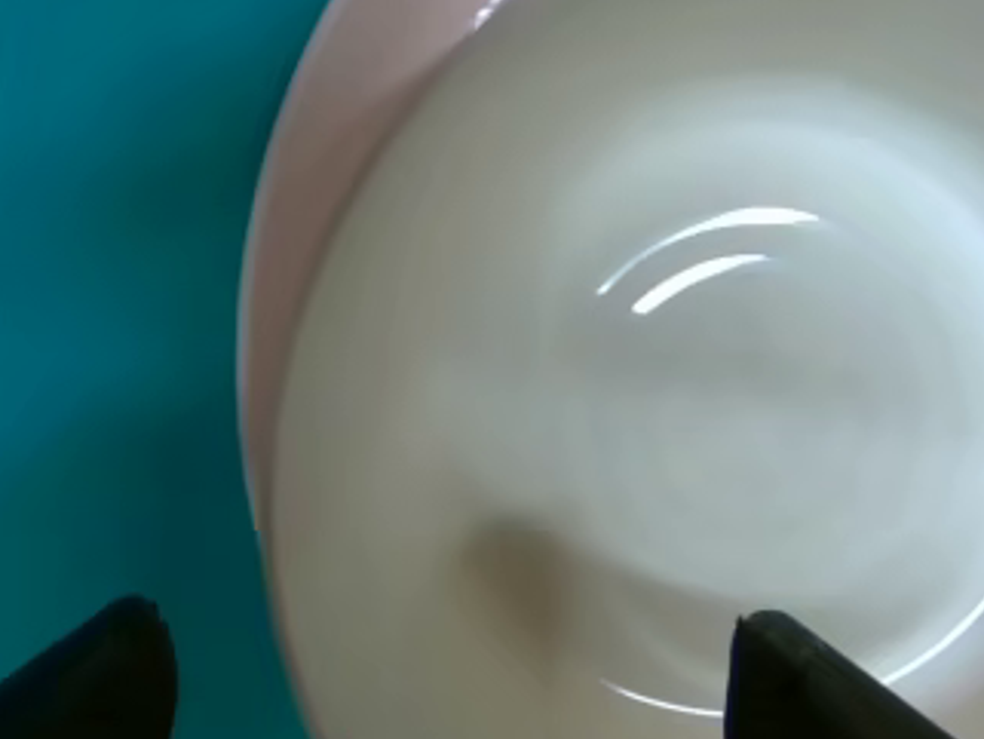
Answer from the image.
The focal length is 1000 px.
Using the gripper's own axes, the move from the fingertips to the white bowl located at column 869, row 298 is 6.0 centimetres right, 1.0 centimetres up and 5.7 centimetres forward.
